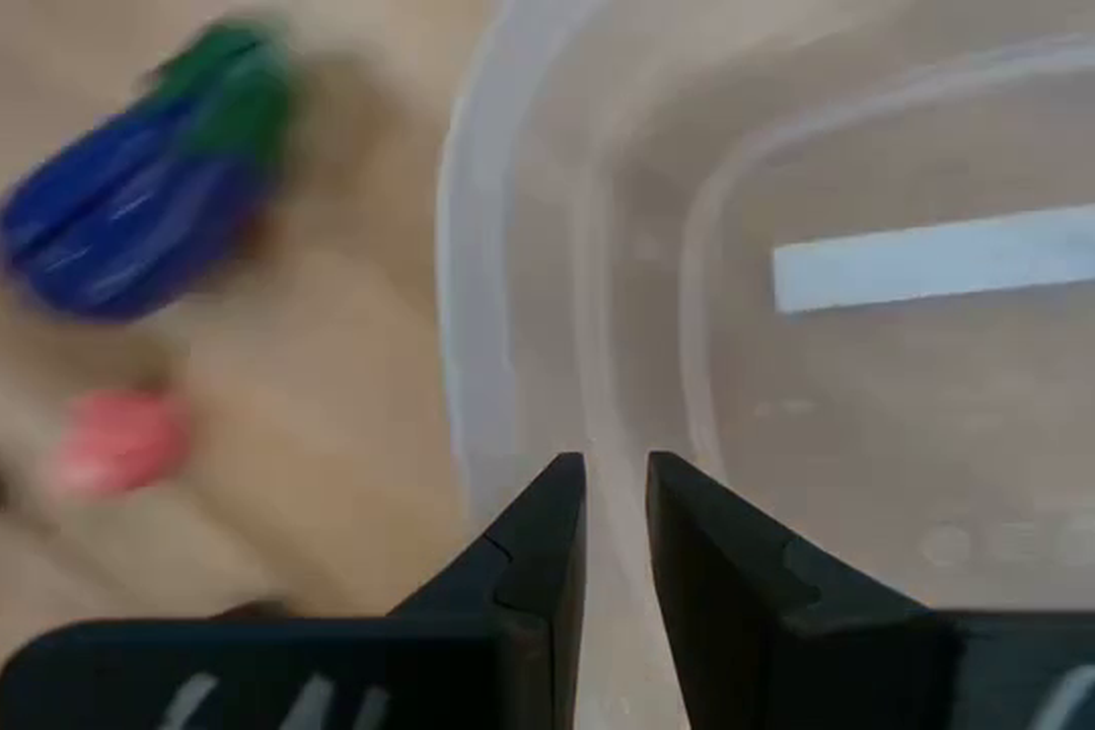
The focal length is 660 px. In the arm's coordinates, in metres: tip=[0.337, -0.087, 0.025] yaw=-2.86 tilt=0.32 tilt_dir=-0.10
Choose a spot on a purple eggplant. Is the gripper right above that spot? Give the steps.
Purple eggplant: pixel (130, 173)
Going straight down, the gripper lands at: (657, 420)
Error right in the picture ≈ -0.094 m
Error up in the picture ≈ 0.049 m
Picture right, in the arm's axes = (cos(yaw), sin(yaw)) = (cos(-2.86), sin(-2.86)) = (-0.961, -0.278)
Picture up, in the arm's axes = (-sin(yaw), cos(yaw)) = (0.278, -0.961)
Move = error right × picture right + error up × picture up = -0.094 × (-0.961, -0.278) + 0.049 × (0.278, -0.961) = (0.104, -0.021) m
Target = tip + move = (0.337, -0.087) + (0.104, -0.021) = (0.441, -0.108) m
Distance to move = √(0.104² + (-0.021)²) = 0.106 m
Lined up (within 0.02 m)? 0.106 ≥ 0.02, so no
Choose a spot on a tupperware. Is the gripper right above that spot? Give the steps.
Tupperware: pixel (814, 264)
Going straight down, the gripper lands at: (657, 420)
Error right in the picture ≈ 0.028 m
Error up in the picture ≈ 0.033 m
Picture right, in the arm's axes = (cos(yaw), sin(yaw)) = (cos(-2.86), sin(-2.86)) = (-0.961, -0.278)
Picture up, in the arm's axes = (-sin(yaw), cos(yaw)) = (0.278, -0.961)
Move = error right × picture right + error up × picture up = 0.028 × (-0.961, -0.278) + 0.033 × (0.278, -0.961) = (-0.018, -0.039) m
Target = tip + move = (0.337, -0.087) + (-0.018, -0.039) = (0.319, -0.126) m
Distance to move = √((-0.018)² + (-0.039)²) = 0.043 m
Lined up (within 0.02 m)? 0.043 ≥ 0.02, so no
